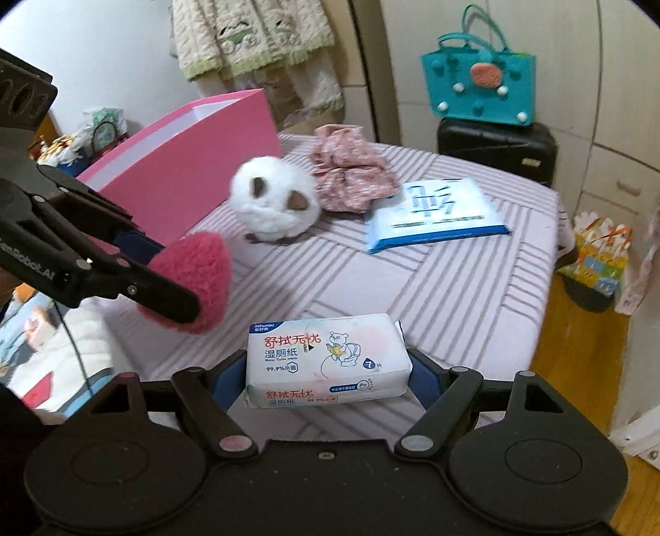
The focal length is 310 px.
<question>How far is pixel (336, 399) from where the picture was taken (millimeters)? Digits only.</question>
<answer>133</answer>
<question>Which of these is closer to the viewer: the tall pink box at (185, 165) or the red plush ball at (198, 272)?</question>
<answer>red plush ball</answer>
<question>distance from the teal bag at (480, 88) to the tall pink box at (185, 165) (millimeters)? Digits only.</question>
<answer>722</answer>
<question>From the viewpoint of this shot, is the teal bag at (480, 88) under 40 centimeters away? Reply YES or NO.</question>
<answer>NO.</answer>
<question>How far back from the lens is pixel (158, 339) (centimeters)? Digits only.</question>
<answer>23.0</answer>
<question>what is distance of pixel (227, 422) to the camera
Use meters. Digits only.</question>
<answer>0.069</answer>
